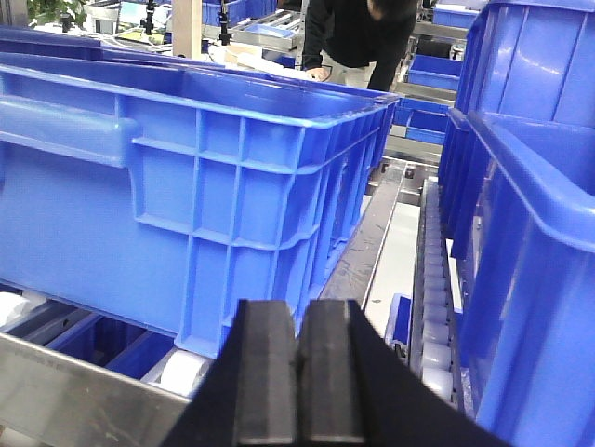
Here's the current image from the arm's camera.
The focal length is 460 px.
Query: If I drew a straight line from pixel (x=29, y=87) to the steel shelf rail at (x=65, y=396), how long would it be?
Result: About 180 mm
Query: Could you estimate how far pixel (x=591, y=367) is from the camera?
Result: About 186 mm
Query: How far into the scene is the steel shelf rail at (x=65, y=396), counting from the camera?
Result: About 260 mm
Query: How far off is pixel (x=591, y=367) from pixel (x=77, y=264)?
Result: About 295 mm
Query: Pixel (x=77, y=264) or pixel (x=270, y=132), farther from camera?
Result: Pixel (x=77, y=264)
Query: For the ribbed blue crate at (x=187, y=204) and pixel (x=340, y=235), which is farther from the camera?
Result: Pixel (x=340, y=235)
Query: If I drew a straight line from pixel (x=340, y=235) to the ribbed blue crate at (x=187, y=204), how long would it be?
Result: About 269 mm
